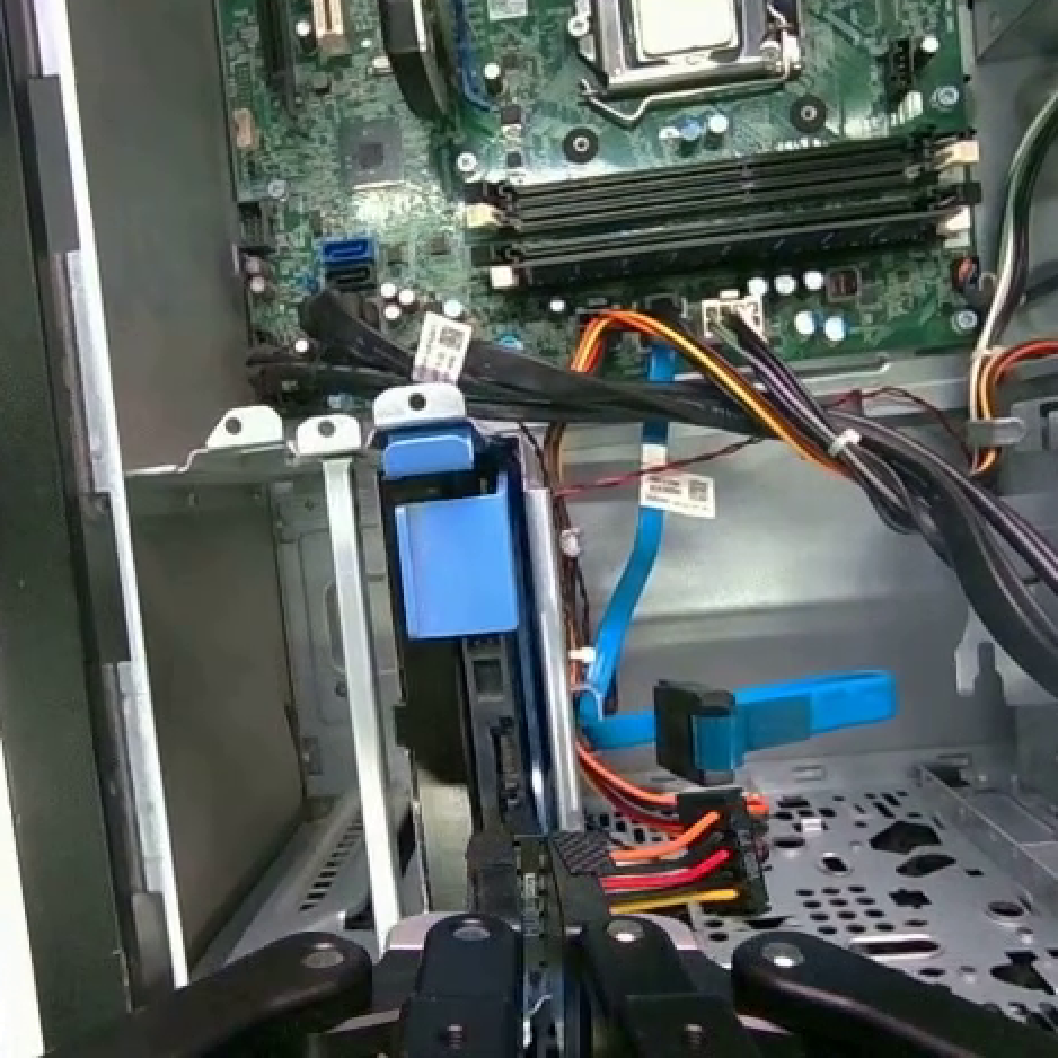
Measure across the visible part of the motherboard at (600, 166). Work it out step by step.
True size ≈ 24.2 cm
Opposite edges: (235, 166), (971, 166)
Size in pixels = 971 - 235 = 736 px
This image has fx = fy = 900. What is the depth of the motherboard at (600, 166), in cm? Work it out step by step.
Distance = focal length × true size / size in pixels = 900 × 24.2 / 736 = 29.6 cm
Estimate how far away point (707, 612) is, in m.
0.325
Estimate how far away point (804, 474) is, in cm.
31.9
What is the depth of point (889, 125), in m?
0.292
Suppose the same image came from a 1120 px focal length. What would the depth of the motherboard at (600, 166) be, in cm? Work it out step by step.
Distance = focal length × true size / size in pixels = 1120 × 24.2 / 736 = 36.8 cm
